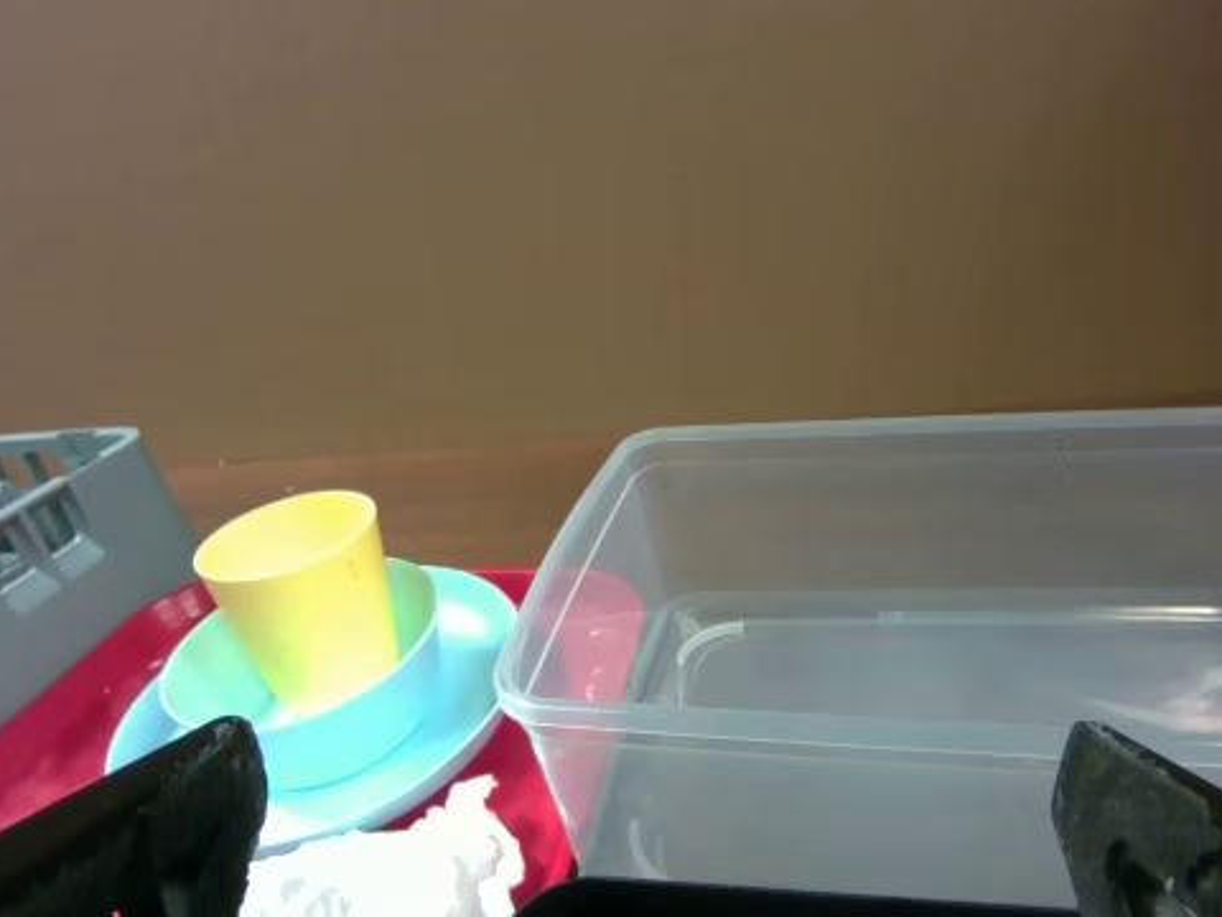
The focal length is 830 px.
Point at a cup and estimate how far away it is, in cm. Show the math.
Pixel: (291, 561)
Edge pixels: (237, 635), (383, 562)
Size in pixels = sqrt((383 - 237)^2 + (635 - 562)^2) = 163 px
Real size: about 6.5 cm
Distance = focal length * real size / size in pixels = 830 * 6.5 / 163 = 33.1 cm
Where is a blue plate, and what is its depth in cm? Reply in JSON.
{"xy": [342, 806], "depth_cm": 32.1}
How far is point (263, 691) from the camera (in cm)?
37.6
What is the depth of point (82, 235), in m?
0.631
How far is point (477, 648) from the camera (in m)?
0.393
